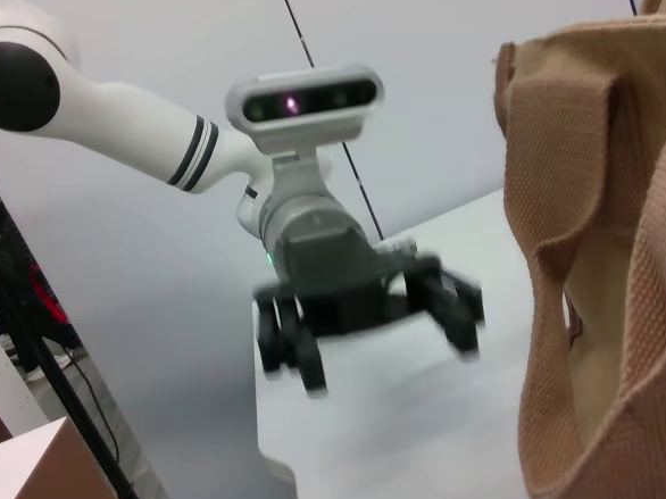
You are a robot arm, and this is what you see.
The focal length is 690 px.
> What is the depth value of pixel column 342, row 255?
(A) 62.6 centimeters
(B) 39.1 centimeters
B
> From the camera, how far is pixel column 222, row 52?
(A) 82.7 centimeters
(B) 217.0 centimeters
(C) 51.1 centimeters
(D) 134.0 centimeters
A
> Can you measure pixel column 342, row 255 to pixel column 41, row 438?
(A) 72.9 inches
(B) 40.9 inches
B
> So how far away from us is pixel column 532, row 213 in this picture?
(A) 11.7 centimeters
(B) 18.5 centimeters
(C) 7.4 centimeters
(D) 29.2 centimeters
D
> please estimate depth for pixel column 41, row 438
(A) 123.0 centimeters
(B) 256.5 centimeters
A
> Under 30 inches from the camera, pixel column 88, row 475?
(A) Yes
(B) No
B
